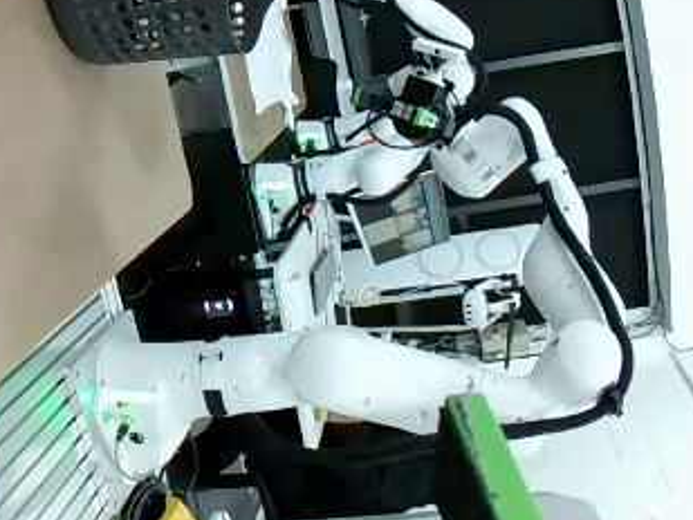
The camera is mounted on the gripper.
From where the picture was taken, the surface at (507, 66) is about 450 centimeters away.
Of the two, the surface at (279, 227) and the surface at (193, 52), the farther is the surface at (279, 227).
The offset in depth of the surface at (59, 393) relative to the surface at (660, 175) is -339 centimeters.
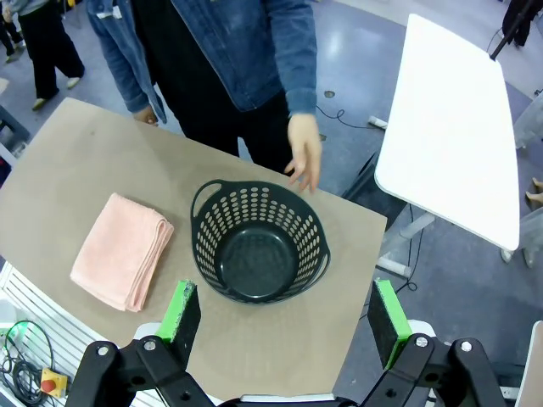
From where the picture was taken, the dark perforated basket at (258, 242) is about 76 centimeters away.
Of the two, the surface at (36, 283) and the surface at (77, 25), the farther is the surface at (77, 25).
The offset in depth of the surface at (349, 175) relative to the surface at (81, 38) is -44 centimeters.
